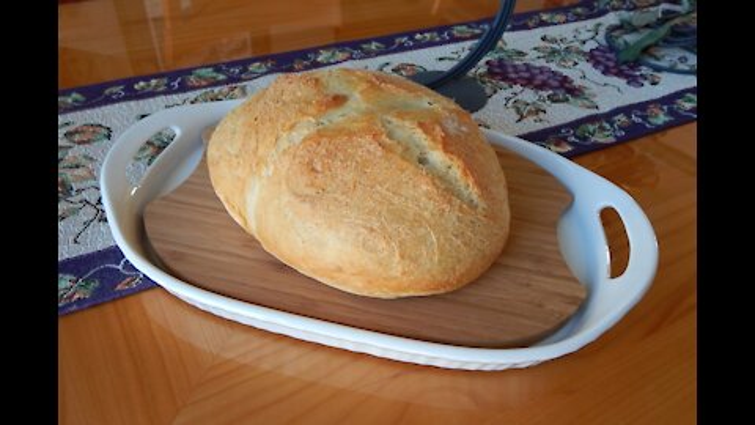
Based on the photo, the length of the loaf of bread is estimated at 20.2 cm.
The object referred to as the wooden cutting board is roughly 29.1 cm long.
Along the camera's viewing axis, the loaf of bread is 50.8 cm out.
